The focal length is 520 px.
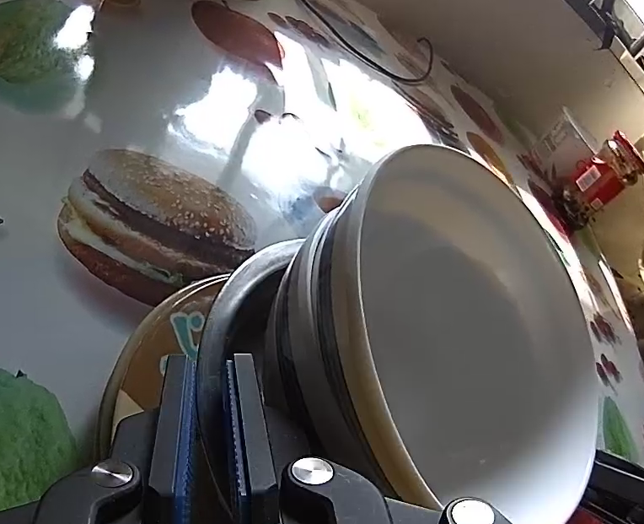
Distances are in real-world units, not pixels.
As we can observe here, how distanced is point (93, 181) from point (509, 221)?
0.17 metres

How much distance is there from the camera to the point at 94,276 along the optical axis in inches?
7.43

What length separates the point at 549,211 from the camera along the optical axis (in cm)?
60.1

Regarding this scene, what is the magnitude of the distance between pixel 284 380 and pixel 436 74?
23.76 inches

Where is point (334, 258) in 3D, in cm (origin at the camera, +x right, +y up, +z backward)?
(0.3, 0.1, -10.5)

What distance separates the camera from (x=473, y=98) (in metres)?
0.68

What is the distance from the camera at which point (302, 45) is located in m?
0.42

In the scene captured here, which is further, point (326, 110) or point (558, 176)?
point (558, 176)

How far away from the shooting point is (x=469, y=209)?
0.16 metres

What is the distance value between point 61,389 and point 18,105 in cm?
14.0

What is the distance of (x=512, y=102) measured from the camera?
76.7 centimetres

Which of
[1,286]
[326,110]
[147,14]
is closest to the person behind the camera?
[1,286]

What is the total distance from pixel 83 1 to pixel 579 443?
13.77 inches

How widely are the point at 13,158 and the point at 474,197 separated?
185mm

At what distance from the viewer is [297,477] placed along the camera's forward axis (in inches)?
3.05

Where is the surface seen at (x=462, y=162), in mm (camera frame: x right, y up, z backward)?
(44, 29, -152)

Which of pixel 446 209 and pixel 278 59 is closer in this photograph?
pixel 446 209

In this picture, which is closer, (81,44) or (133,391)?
(133,391)

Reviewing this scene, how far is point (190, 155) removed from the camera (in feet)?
0.85

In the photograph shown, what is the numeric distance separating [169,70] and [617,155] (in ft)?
1.75

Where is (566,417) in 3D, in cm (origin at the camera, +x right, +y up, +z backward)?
(8.1, -4.9, -14.8)

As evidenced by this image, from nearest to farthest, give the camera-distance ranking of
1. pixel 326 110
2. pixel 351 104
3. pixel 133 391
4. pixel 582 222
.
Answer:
1. pixel 133 391
2. pixel 326 110
3. pixel 351 104
4. pixel 582 222

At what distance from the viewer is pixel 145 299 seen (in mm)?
198
